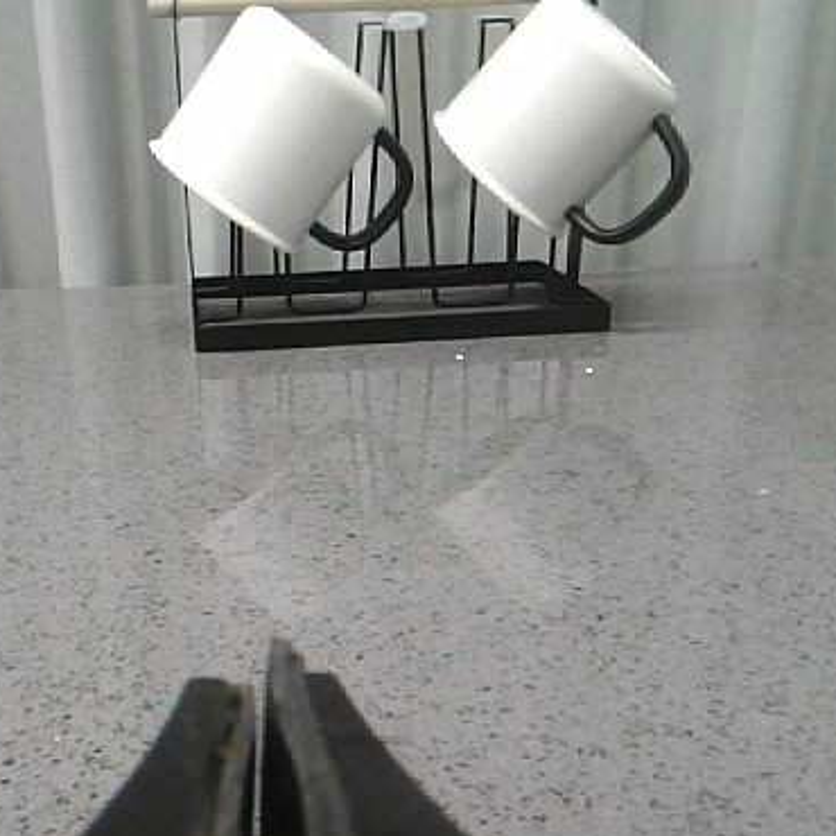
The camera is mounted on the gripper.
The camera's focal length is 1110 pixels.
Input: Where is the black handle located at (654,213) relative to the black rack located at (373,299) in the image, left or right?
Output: right
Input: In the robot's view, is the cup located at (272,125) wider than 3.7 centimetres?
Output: yep
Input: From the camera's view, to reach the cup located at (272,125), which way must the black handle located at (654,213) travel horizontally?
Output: left
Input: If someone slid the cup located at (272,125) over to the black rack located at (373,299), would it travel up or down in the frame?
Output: down
